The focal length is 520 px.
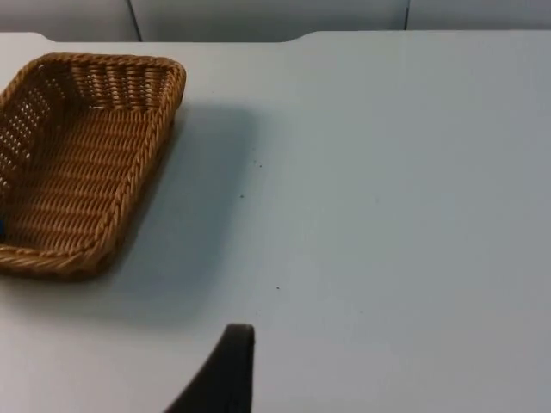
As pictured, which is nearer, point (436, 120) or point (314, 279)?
point (314, 279)

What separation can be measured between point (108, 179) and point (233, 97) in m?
0.188

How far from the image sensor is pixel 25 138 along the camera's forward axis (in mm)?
571

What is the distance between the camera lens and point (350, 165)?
0.547m

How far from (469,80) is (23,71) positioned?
20.24 inches

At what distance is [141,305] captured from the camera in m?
0.446

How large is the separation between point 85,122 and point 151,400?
0.353 meters

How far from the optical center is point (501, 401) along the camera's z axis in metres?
0.376

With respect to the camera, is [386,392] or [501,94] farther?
[501,94]

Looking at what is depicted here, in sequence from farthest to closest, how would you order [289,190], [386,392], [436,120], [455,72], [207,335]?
[455,72] → [436,120] → [289,190] → [207,335] → [386,392]

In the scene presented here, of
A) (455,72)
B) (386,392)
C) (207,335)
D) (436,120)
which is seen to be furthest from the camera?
(455,72)

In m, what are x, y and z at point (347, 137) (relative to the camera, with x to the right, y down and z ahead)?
(0.080, -0.093, 0.578)

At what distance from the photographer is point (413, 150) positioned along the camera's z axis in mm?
558

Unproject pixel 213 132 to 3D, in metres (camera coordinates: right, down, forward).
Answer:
(-0.070, -0.102, 0.597)

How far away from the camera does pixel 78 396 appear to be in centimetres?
39.7

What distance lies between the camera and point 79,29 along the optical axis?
82.0 cm

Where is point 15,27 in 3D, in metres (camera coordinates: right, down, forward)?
(-0.410, -0.308, 0.836)

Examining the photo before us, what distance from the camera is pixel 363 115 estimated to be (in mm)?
602

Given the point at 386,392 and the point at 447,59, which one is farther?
the point at 447,59

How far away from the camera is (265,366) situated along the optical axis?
0.403 m

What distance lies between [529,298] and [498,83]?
0.307 m

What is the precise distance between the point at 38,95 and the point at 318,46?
1.169 ft

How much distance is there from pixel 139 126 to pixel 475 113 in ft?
1.246
